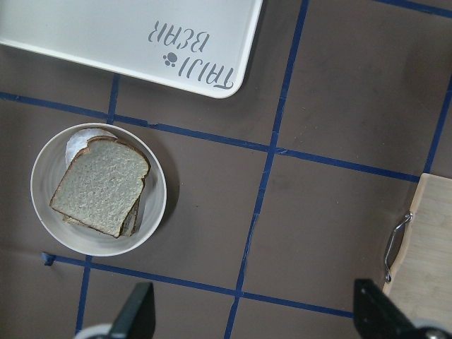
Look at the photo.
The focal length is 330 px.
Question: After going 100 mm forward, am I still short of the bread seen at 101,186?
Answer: Yep.

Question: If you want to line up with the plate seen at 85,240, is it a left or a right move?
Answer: left

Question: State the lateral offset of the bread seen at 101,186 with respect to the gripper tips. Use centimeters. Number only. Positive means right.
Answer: -19.1

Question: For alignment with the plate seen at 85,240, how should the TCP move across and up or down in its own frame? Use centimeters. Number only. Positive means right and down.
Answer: (-23.2, 8.3)

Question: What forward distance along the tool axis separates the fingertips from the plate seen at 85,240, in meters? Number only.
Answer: 0.338

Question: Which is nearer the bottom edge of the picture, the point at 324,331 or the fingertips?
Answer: The point at 324,331.

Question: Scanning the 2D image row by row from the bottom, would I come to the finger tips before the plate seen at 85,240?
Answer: Yep.

